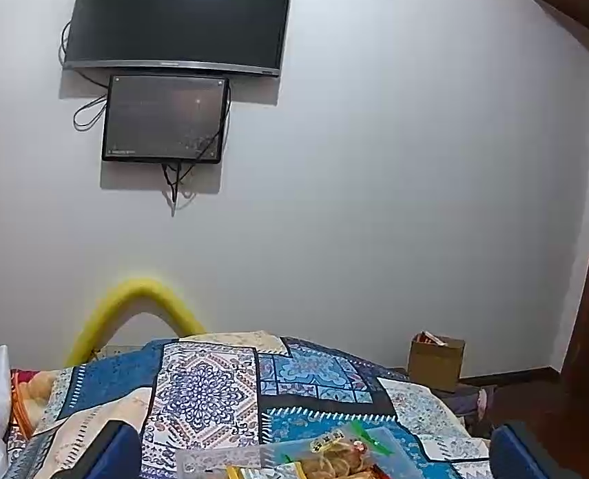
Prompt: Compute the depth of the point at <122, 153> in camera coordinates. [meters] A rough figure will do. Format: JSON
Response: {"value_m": 1.3}

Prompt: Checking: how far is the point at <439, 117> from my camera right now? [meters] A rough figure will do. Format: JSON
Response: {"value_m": 1.6}

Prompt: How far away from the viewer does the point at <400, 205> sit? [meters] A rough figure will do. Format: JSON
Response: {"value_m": 1.6}

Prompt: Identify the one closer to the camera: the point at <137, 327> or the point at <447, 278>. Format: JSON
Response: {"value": "point at <137, 327>"}

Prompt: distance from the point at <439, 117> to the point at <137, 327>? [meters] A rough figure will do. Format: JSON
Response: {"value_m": 1.4}

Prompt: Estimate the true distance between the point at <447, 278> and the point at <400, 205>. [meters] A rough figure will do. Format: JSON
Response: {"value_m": 0.4}

